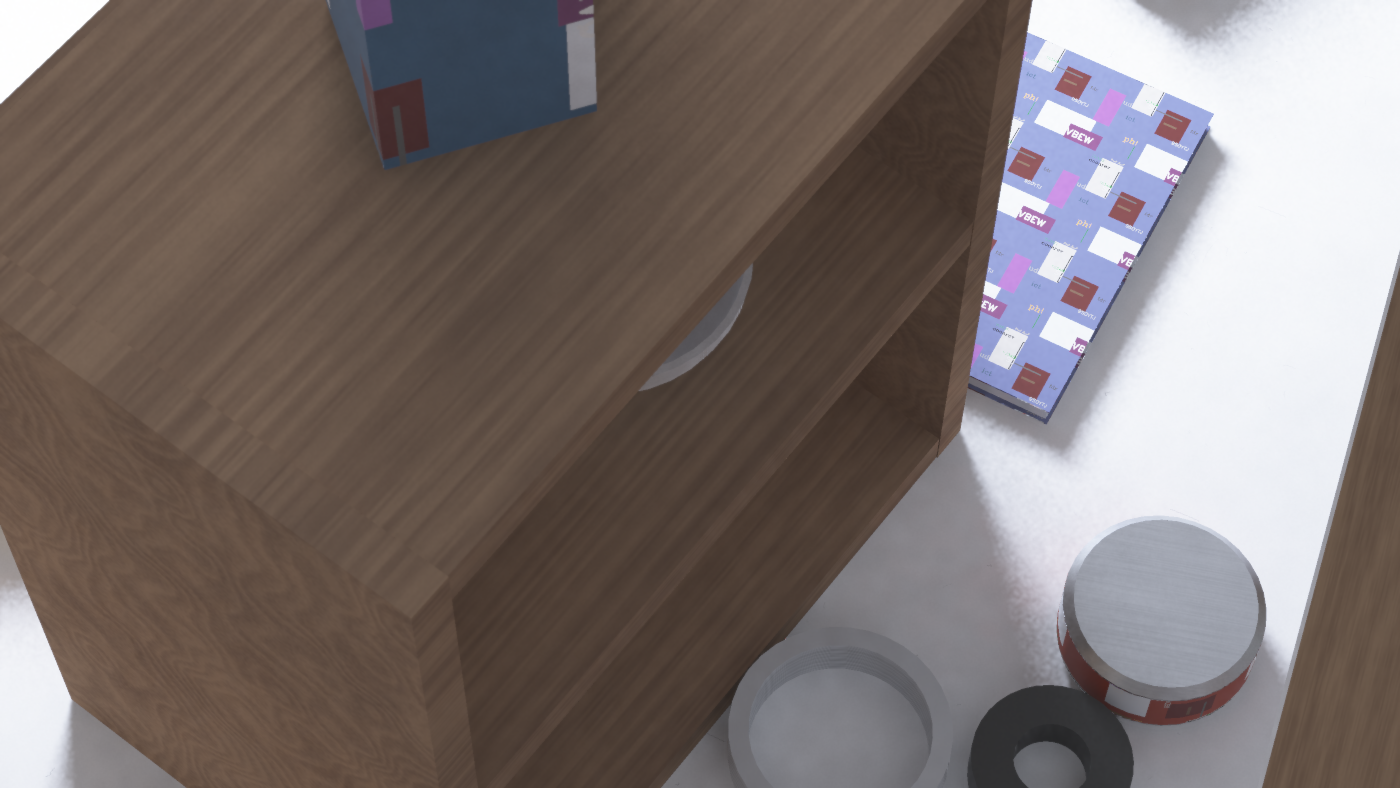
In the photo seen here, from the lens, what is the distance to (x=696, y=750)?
136.2 centimetres

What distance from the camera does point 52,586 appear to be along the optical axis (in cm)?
124.3

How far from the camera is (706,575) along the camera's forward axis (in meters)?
1.382

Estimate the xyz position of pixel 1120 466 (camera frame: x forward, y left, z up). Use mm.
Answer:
(1428, -184, -32)

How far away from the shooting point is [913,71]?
1.083 m

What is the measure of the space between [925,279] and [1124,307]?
245 mm

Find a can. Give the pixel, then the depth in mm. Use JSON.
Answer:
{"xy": [1161, 620], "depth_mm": 1354}

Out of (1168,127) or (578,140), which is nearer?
(578,140)

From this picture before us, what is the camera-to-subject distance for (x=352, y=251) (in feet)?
3.401

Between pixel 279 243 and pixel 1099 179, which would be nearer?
pixel 279 243

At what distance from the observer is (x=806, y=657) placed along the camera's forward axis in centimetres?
136.5

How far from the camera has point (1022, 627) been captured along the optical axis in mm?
1390

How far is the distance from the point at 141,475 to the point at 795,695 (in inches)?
15.93

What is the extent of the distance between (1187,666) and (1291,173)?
0.901ft

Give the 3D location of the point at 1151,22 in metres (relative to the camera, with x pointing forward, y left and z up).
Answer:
(1.541, -0.213, 0.176)

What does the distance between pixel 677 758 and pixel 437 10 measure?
0.457 m

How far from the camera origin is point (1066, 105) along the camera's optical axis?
1.504 meters

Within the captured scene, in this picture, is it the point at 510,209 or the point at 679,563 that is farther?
the point at 679,563
